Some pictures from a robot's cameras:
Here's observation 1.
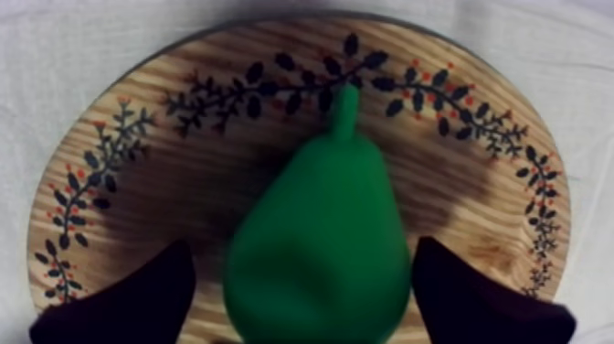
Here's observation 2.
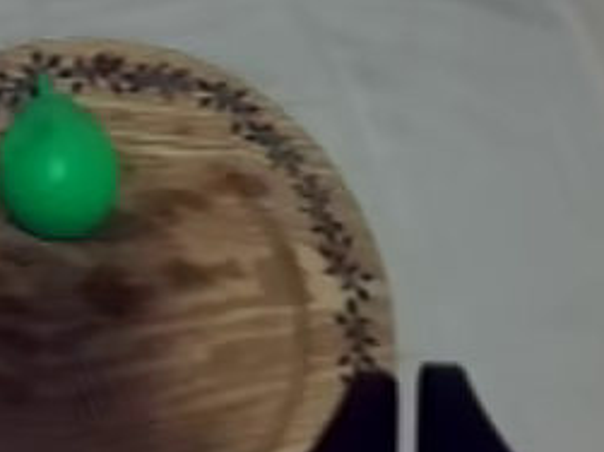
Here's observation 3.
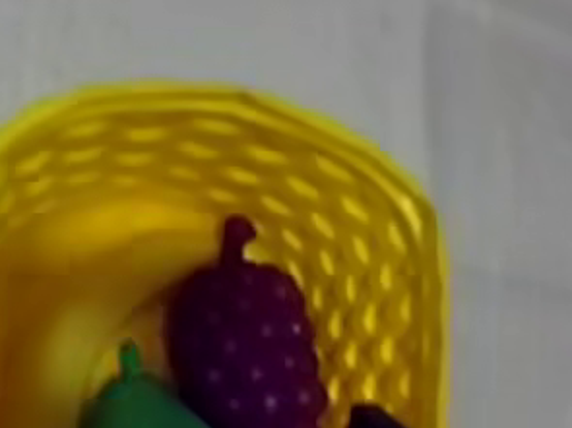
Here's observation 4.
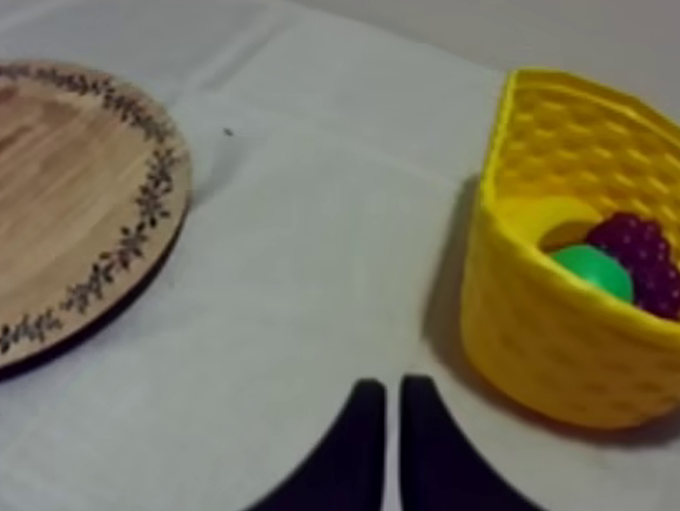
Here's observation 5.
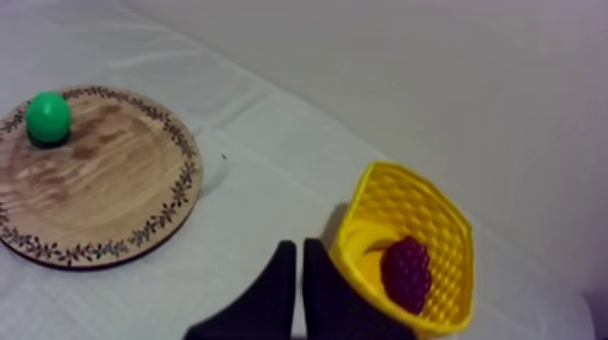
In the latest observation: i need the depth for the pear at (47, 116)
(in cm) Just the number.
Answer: 32.7
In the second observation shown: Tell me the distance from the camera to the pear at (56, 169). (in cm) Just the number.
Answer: 42.7
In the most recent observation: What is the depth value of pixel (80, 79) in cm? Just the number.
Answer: 45.6
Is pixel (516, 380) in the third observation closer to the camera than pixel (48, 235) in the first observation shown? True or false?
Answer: False.
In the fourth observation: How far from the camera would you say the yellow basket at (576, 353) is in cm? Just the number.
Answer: 28.0
